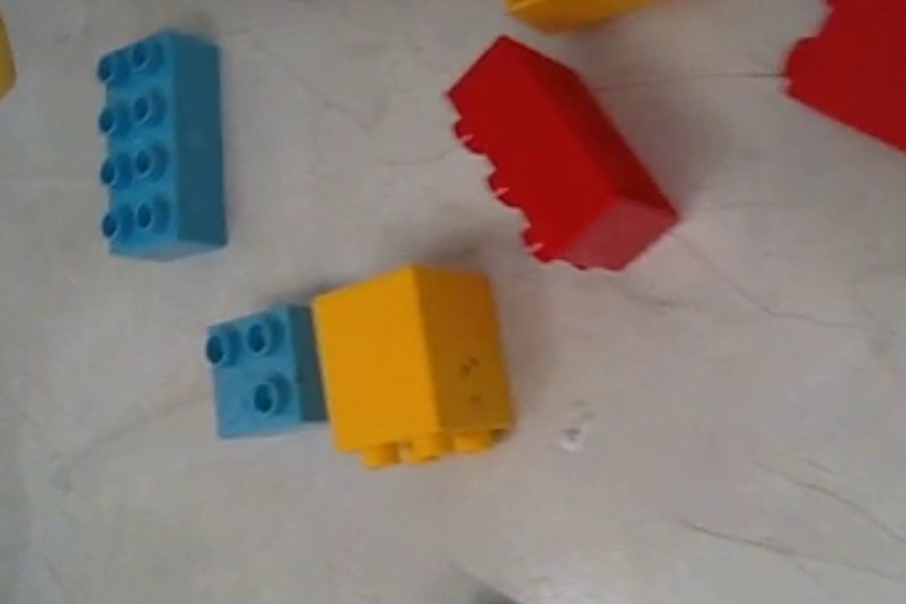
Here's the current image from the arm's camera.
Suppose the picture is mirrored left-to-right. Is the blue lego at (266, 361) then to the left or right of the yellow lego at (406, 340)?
Right.

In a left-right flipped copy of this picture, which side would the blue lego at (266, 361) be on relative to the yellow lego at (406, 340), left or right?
Right.

